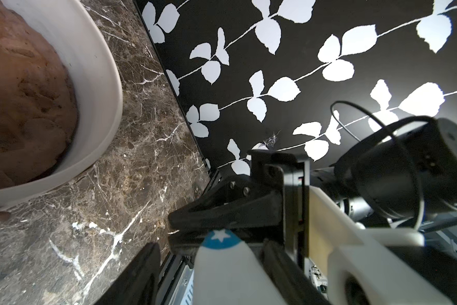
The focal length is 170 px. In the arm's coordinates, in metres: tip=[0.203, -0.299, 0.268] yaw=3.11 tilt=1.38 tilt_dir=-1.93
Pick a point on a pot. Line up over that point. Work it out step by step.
Pot: pixel (92, 87)
Going straight down, the gripper lands at: (11, 283)
Gap right in the image ≈ -0.069 m (measured parallel to the ground, though from here the point appears right of the landing spot)
Gap up in the image ≈ 0.155 m
Image right, in the arm's axes = (cos(yaw), sin(yaw)) = (cos(3.11), sin(3.11)) = (-1.000, 0.032)
Image up, in the arm's axes = (-sin(yaw), cos(yaw)) = (-0.032, -1.000)
Move = gap right × image right + gap up × image up = -0.069 × (-1.000, 0.032) + 0.155 × (-0.032, -1.000) = (0.064, -0.157) m
New position = tip + move = (0.203, -0.299) + (0.064, -0.157) = (0.267, -0.456) m
Length of the move = √(0.064² + (-0.157)²) = 0.170 m
Lined up to begin with (within 0.02 m)? 0.170 ≥ 0.02, so no
